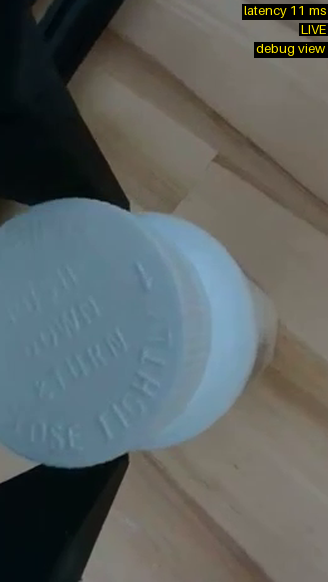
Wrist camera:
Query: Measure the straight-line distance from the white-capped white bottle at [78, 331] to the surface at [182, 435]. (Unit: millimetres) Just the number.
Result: 42
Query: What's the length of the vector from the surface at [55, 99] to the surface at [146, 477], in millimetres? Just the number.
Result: 185
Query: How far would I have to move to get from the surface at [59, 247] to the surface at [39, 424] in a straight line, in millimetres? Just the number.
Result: 34
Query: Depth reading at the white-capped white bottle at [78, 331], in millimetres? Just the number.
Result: 76
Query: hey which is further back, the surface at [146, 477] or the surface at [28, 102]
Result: surface at [146, 477]
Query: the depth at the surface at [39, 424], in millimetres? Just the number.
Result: 78
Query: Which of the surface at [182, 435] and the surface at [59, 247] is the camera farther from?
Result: surface at [182, 435]
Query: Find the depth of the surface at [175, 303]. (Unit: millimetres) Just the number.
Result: 71
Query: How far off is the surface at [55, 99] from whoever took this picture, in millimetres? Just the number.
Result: 67
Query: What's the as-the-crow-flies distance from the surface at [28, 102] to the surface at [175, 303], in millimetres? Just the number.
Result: 38
